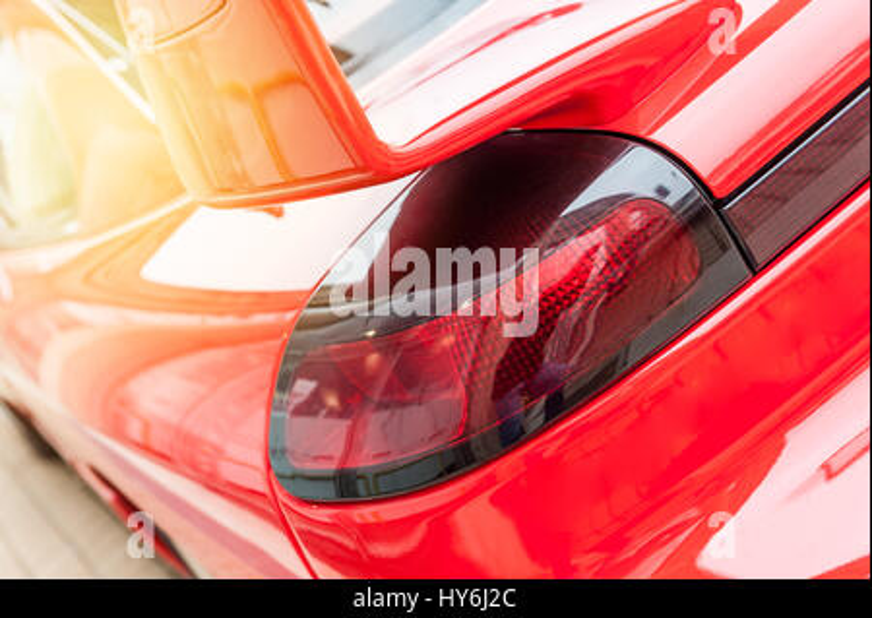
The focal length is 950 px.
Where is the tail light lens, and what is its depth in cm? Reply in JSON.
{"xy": [493, 310], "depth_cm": 70.8}
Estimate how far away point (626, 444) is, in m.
0.73
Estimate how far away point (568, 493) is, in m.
0.73
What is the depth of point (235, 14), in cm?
58.1
